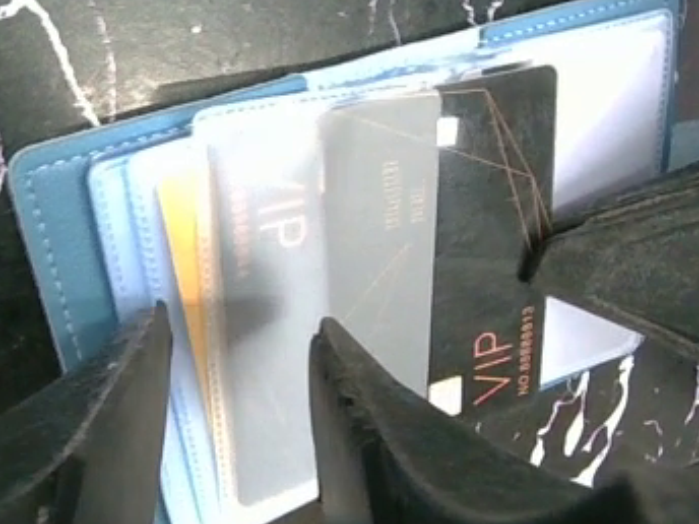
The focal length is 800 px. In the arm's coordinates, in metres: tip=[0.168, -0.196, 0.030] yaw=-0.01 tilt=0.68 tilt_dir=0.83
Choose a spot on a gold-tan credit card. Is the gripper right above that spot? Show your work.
Gold-tan credit card: pixel (183, 267)
Going straight down, the gripper lands at: (219, 316)
Offset right in the image ≈ -0.006 m
Offset up in the image ≈ 0.011 m
Image right, in the arm's axes = (cos(yaw), sin(yaw)) = (cos(-0.01), sin(-0.01)) = (1.000, -0.010)
Image up, in the arm's axes = (-sin(yaw), cos(yaw)) = (0.010, 1.000)
Move = offset right × image right + offset up × image up = -0.006 × (1.000, -0.010) + 0.011 × (0.010, 1.000) = (-0.006, 0.011) m
Goal = tip + move = (0.168, -0.196) + (-0.006, 0.011) = (0.162, -0.185) m
Length of the move = √((-0.006)² + 0.011²) = 0.013 m
Lined up (within 0.02 m)? 0.013 < 0.02, so yes
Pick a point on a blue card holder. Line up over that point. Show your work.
Blue card holder: pixel (68, 248)
Going straight down, the gripper lands at: (219, 316)
Offset right in the image ≈ -0.026 m
Offset up in the image ≈ 0.016 m
Image right, in the arm's axes = (cos(yaw), sin(yaw)) = (cos(-0.01), sin(-0.01)) = (1.000, -0.010)
Image up, in the arm's axes = (-sin(yaw), cos(yaw)) = (0.010, 1.000)
Move = offset right × image right + offset up × image up = -0.026 × (1.000, -0.010) + 0.016 × (0.010, 1.000) = (-0.026, 0.016) m
Goal = tip + move = (0.168, -0.196) + (-0.026, 0.016) = (0.142, -0.180) m
Length of the move = √((-0.026)² + 0.016²) = 0.031 m
Lined up before the move (within 0.02 m)? 0.031 ≥ 0.02, so no
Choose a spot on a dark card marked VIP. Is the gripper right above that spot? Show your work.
Dark card marked VIP: pixel (494, 289)
Going straight down, the gripper lands at: (219, 316)
Offset right in the image ≈ 0.068 m
Offset up in the image ≈ -0.008 m (measured in the arm's xy plane; from this camera angle, the point appears above the landing spot)
Image right, in the arm's axes = (cos(yaw), sin(yaw)) = (cos(-0.01), sin(-0.01)) = (1.000, -0.010)
Image up, in the arm's axes = (-sin(yaw), cos(yaw)) = (0.010, 1.000)
Move = offset right × image right + offset up × image up = 0.068 × (1.000, -0.010) + (-0.008) × (0.010, 1.000) = (0.068, -0.009) m
Goal = tip + move = (0.168, -0.196) + (0.068, -0.009) = (0.236, -0.205) m
Length of the move = √(0.068² + (-0.009)²) = 0.069 m
Lined up (within 0.02 m)? 0.069 ≥ 0.02, so no
